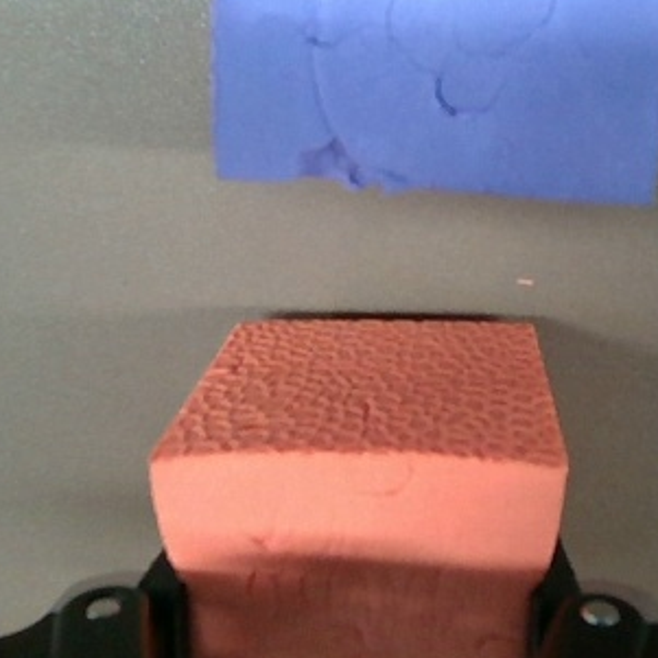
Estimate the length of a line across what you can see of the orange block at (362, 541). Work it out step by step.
Actual span ≈ 5.5 cm
Edges: (165, 541), (554, 541)
Span in pixels = 554 - 165 = 389 px
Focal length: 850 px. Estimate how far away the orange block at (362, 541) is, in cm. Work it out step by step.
Distance = focal length × actual span / span in pixels = 850 × 5.5 / 389 = 12.0 cm
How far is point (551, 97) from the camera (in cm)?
11.4
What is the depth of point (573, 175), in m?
0.12
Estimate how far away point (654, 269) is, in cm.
17.8
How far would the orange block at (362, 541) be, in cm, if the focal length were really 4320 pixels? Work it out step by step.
Distance = focal length × actual span / span in pixels = 4320 × 5.5 / 389 = 61.1 cm
